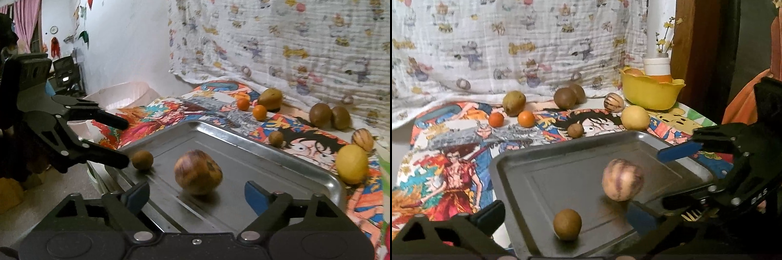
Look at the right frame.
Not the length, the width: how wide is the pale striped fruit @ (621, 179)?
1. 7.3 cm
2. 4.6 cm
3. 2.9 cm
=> 2.
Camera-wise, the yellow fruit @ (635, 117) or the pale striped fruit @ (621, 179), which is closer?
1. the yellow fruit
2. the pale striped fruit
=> 2.
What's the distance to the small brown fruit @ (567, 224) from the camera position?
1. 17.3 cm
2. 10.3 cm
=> 1.
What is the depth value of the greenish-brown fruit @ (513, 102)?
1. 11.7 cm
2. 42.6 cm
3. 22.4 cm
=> 2.
